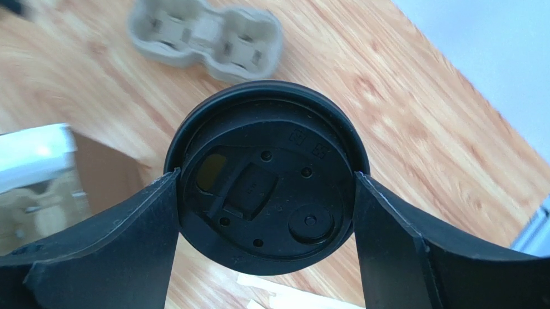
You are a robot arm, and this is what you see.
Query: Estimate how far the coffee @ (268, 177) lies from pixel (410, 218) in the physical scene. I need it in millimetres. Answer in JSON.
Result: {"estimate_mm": 60}
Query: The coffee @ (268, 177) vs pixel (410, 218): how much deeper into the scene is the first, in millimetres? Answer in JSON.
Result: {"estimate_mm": 46}
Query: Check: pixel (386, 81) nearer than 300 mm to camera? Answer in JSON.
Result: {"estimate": false}
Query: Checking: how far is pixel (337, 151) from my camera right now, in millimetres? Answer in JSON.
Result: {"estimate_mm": 138}
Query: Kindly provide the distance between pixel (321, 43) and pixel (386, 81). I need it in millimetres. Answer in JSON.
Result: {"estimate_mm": 130}
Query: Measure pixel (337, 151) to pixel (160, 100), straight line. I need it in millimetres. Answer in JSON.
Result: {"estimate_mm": 457}
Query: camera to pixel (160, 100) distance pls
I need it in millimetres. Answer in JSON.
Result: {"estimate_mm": 542}
